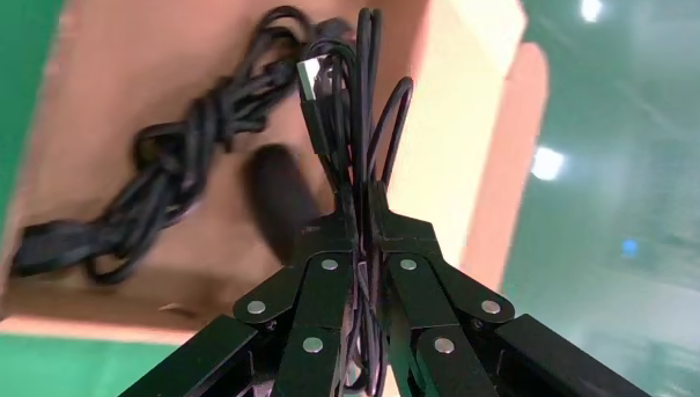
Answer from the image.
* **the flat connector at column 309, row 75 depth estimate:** 147 mm.
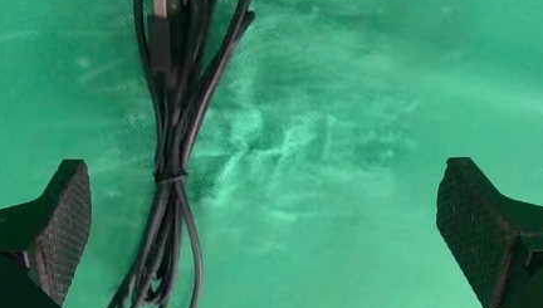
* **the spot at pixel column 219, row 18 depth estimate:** 192 mm.
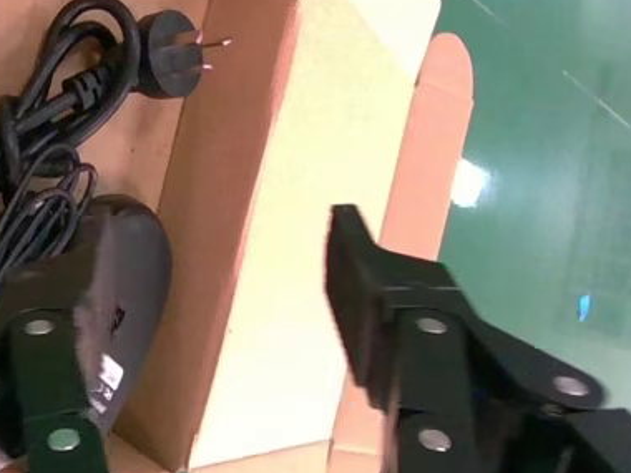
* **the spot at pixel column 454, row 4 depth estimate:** 496 mm.
